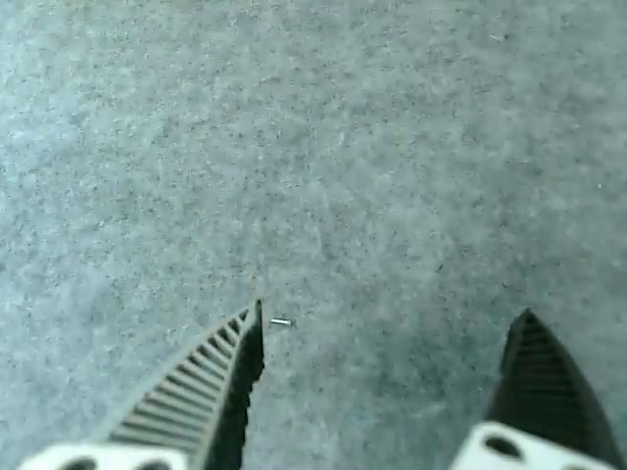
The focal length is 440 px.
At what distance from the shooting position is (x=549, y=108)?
20.6 centimetres

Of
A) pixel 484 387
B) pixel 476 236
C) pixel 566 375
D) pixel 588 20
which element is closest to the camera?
pixel 566 375

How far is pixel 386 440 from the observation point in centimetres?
16.4

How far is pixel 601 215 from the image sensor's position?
18.4cm

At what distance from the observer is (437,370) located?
0.171 meters

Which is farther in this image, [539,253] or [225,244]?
[225,244]

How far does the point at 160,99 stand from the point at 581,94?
8.29 inches

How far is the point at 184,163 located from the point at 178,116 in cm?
3.0

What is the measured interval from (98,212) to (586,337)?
220 millimetres

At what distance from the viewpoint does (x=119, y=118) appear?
23.9cm

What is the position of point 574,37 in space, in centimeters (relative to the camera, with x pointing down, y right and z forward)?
(-9.8, 13.0, 21.9)

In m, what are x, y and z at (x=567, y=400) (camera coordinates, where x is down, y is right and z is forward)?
(0.029, 0.046, 0.079)

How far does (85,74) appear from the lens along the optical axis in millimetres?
255

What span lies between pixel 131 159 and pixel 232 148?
0.175 feet

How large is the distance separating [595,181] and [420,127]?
0.255ft

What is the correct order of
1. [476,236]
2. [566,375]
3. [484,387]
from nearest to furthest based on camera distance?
[566,375], [484,387], [476,236]

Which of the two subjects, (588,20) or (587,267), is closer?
(587,267)

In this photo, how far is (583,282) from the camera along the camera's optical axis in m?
0.176

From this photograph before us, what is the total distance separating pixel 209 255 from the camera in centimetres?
20.2

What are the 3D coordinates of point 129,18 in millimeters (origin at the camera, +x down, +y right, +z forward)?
(-132, -109, 268)

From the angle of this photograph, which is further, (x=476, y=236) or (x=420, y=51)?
(x=420, y=51)

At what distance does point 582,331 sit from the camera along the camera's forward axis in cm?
16.9

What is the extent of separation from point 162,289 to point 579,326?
0.565 ft
